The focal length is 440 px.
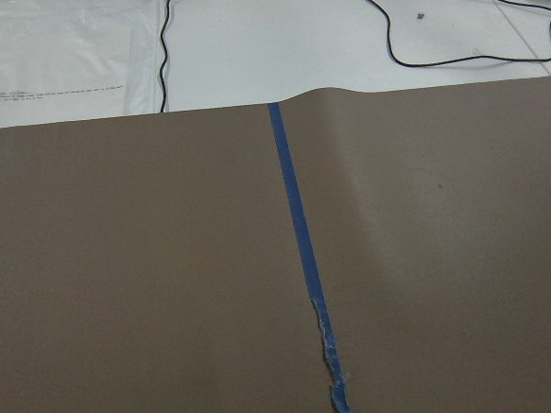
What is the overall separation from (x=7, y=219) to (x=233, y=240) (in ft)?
0.578

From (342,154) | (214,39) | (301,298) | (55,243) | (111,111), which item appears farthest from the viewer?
(214,39)

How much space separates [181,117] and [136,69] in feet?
0.790

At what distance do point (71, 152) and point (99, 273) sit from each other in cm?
12.4

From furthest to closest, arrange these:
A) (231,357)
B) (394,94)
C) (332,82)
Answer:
1. (332,82)
2. (394,94)
3. (231,357)

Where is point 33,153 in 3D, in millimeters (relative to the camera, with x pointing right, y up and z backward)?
(-207, 45, -373)

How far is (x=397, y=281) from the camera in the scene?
0.313m

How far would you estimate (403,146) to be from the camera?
38.7cm

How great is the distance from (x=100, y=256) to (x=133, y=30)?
1.454ft

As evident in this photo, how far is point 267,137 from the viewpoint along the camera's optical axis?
1.279 feet

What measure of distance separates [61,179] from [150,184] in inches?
2.90

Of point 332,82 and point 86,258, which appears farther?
point 332,82

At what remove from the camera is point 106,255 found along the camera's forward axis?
1.050ft

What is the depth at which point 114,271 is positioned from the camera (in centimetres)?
31.3

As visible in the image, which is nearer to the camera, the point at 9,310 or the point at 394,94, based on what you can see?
the point at 9,310

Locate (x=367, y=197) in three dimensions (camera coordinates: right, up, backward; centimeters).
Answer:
(7.4, 0.7, -35.4)

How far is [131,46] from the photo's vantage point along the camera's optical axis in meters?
0.621

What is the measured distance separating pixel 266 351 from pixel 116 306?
0.107 meters

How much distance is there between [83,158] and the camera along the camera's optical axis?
372 mm

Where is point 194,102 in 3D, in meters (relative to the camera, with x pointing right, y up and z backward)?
(-0.104, 0.133, -0.562)

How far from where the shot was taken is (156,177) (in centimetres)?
36.3

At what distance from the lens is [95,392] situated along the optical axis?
26.6 centimetres

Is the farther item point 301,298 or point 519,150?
point 519,150
